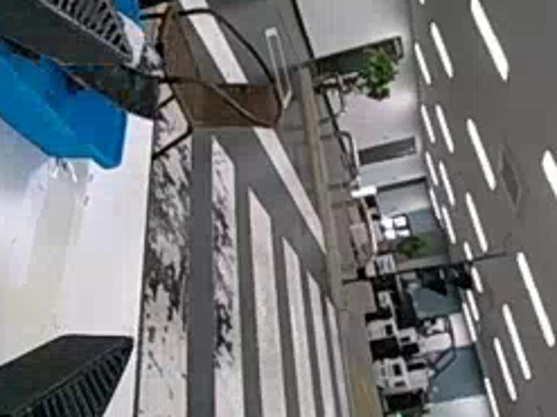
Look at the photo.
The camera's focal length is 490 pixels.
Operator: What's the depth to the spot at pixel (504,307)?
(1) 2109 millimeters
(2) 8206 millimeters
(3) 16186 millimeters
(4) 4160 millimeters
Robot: 2
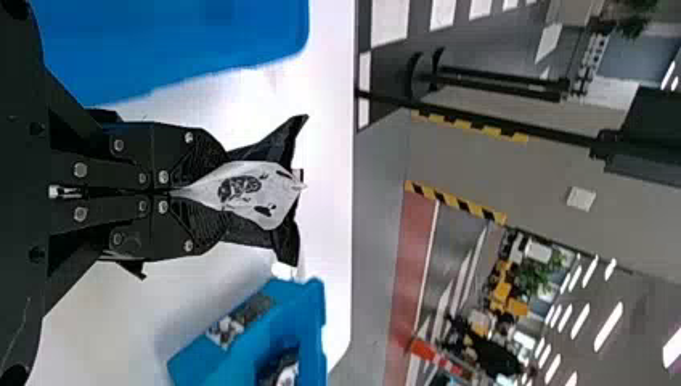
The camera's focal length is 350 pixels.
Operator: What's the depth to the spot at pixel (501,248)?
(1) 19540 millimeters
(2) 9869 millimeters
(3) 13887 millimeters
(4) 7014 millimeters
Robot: 2
